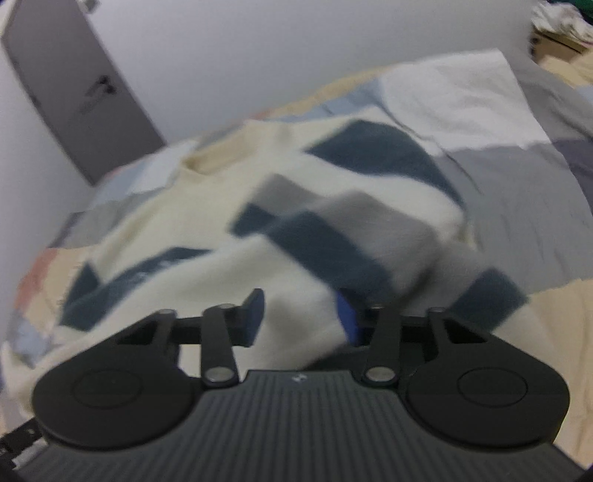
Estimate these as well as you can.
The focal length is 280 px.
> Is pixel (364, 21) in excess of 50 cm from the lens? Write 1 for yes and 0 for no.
1
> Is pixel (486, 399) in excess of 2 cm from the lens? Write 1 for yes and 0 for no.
1
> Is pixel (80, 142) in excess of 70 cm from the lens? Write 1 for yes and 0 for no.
1
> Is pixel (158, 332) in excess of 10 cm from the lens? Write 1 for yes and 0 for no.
0
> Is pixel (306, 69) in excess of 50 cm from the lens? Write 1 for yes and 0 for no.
1
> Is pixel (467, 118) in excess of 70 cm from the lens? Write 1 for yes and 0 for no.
0
